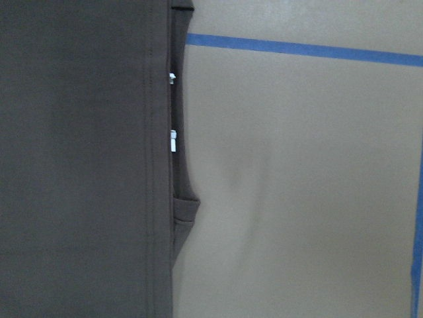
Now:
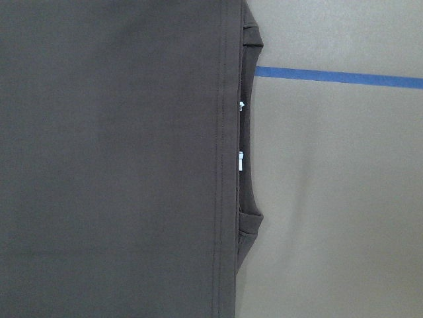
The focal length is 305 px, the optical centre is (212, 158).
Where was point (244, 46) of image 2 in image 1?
[172, 8]
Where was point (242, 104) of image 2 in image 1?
[173, 76]
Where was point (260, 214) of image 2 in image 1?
[197, 200]
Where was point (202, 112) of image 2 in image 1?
[127, 86]
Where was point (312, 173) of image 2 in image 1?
[251, 152]
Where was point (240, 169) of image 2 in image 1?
[173, 150]
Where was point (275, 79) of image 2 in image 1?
[210, 48]
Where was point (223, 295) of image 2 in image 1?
[158, 291]
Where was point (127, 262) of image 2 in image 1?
[44, 263]
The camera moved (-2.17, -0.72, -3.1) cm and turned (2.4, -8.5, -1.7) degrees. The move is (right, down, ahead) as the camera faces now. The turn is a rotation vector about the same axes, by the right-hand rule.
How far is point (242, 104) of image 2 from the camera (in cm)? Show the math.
Same point in image 1: (173, 76)
Lens distortion: small
Without the rotation = (173, 76) rotated by (-2.4, 8.5, 1.7) degrees = (221, 90)
Shift in x = 221 - 242 = -21 px
Pixels from centre = 221 - 212 = 9 px
Depth = (focal length * move right - pixels from centre * move ahead) / shift = (305 * (-2.17) - 9 * (-3.1)) / (-21) = (-661.85 - (-27.9)) / (-21) = -633.95 / (-21) = 30.2 cm
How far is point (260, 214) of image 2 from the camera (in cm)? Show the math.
Same point in image 1: (197, 200)
Lens distortion: small
Without the rotation = (197, 200) rotated by (-2.4, 8.5, 1.7) degrees = (241, 213)
Shift in x = 241 - 260 = -19 px
Pixels from centre = 241 - 212 = 29 px
Depth = (focal length * move right - pixels from centre * move ahead) / shift = (305 * (-2.17) - 29 * (-3.1)) / (-19) = (-661.85 - (-89.9)) / (-19) = -571.95 / (-19) = 30.1 cm
